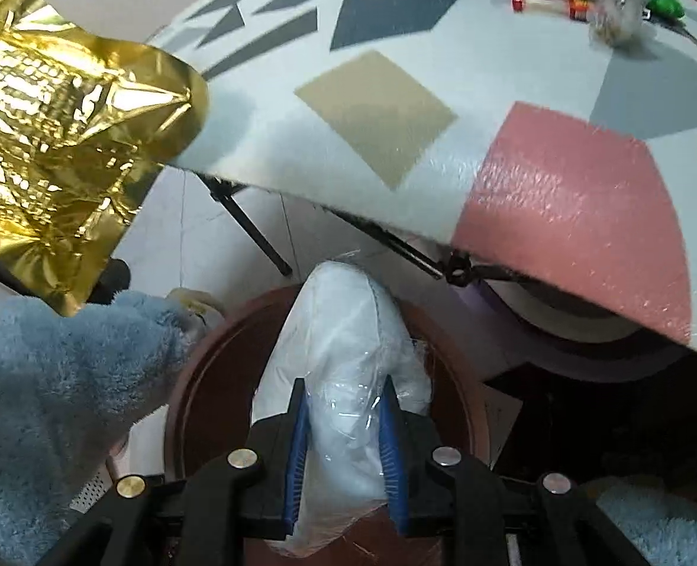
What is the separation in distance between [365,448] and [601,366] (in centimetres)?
35.5

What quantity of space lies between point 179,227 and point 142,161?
0.924 meters

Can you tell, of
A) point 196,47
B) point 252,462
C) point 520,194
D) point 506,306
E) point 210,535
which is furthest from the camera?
point 506,306

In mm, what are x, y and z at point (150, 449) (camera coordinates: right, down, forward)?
(-450, 373, 676)

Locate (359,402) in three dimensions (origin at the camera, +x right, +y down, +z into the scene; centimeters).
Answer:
(0.4, 3.8, 11.1)

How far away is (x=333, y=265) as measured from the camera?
0.525 ft

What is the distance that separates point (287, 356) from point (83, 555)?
0.324 feet

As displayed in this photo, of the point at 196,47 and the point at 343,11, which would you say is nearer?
the point at 343,11

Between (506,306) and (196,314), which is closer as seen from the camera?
(506,306)

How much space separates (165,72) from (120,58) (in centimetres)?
1.7

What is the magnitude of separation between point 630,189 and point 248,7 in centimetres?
39.3

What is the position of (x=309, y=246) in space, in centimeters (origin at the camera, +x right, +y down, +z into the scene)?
(-8.3, -7.8, 76.4)

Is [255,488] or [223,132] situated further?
[223,132]

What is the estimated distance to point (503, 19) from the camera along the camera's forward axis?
0.159m

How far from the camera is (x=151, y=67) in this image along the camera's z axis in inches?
3.52

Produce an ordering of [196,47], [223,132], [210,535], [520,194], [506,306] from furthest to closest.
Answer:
[506,306]
[196,47]
[223,132]
[520,194]
[210,535]

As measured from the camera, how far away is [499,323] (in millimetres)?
397

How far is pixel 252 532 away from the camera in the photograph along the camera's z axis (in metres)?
0.063

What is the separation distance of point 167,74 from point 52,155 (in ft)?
0.158

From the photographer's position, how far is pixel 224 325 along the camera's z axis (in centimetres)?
30.3

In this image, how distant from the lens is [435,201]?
0.118 metres

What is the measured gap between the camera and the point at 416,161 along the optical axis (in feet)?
0.405

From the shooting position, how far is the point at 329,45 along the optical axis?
0.185 m
